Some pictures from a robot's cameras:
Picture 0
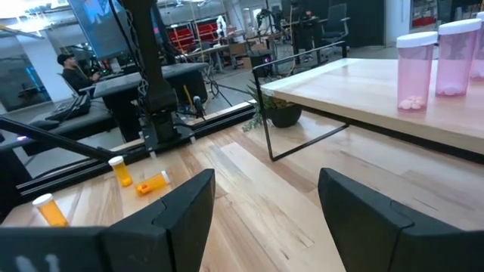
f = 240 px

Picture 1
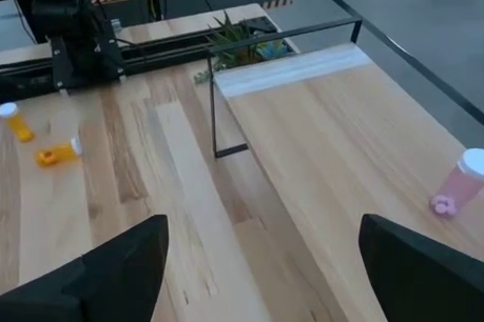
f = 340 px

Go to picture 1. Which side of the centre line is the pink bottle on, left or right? Right
